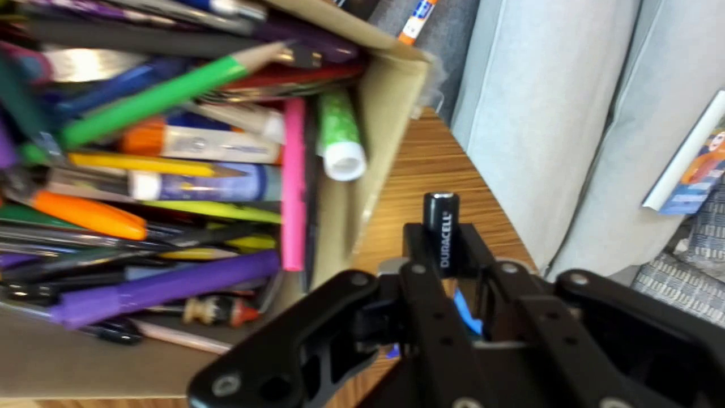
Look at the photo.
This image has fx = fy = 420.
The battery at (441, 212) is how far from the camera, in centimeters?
15.6 cm
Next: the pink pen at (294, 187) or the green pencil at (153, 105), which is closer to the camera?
The green pencil
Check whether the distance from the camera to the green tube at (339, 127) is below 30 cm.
Yes
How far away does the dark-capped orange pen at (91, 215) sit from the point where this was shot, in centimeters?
20.2 cm
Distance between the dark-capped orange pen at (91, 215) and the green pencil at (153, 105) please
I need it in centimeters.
7.1 cm
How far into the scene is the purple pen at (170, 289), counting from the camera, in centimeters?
22.6 cm
